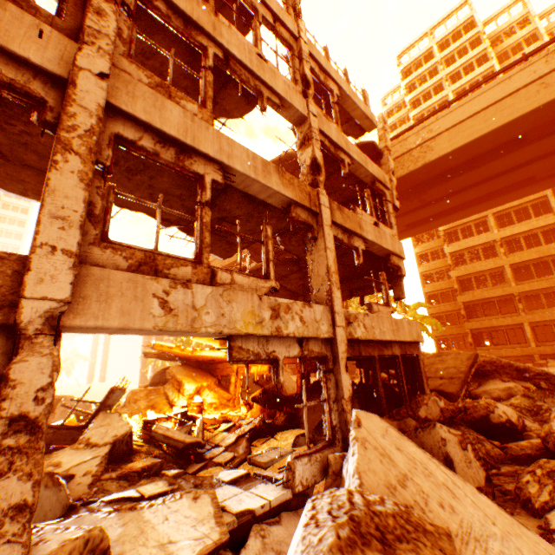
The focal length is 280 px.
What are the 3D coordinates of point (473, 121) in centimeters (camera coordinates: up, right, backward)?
(980, 1236, -1747)

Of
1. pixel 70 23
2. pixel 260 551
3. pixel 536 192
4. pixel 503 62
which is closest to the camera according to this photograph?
pixel 260 551

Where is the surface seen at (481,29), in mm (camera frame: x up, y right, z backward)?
(31028, 25505, -34656)

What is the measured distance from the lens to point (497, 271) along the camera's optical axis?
29.6 metres

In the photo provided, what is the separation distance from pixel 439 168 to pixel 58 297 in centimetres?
2351

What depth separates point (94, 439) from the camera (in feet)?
22.1

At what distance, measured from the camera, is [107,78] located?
3.81m

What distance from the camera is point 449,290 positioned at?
3688cm

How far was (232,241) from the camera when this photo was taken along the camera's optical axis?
28.5 ft

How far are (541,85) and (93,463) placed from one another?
25318 mm

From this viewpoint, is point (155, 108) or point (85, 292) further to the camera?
point (155, 108)

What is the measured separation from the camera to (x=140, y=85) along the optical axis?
4160mm

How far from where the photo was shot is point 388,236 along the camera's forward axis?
9664mm

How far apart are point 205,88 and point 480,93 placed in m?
20.1

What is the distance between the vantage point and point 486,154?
1984 centimetres

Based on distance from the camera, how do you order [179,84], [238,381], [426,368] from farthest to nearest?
[238,381] > [426,368] > [179,84]

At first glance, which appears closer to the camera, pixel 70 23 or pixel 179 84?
pixel 70 23

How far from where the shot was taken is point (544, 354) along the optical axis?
2592 cm

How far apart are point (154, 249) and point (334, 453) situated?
4385 mm

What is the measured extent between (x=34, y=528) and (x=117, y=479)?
12.1 feet

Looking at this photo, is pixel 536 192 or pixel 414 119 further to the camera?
pixel 414 119

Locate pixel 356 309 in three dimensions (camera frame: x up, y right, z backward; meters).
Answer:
(-3.46, 8.68, -30.36)

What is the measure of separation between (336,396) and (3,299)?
17.3ft
